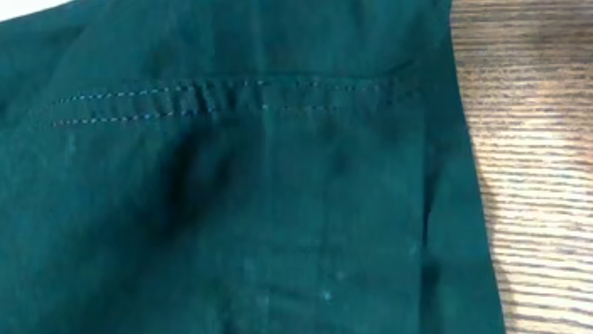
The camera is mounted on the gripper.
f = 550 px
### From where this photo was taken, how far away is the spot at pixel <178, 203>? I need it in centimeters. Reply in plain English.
The spot at pixel <178, 203> is at a depth of 18.3cm.

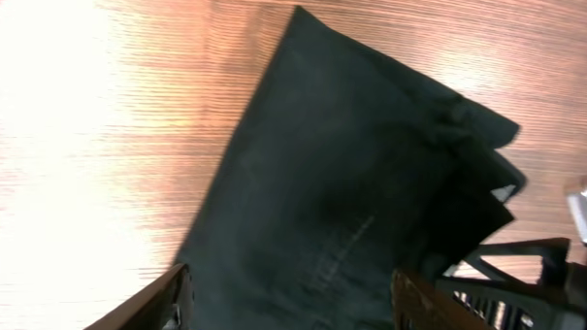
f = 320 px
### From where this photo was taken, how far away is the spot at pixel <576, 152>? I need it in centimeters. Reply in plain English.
The spot at pixel <576, 152> is at a depth of 35.3cm.

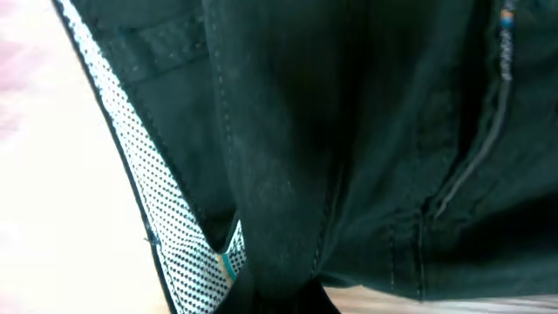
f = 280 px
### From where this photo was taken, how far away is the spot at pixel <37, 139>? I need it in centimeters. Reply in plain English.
The spot at pixel <37, 139> is at a depth of 8.9cm.

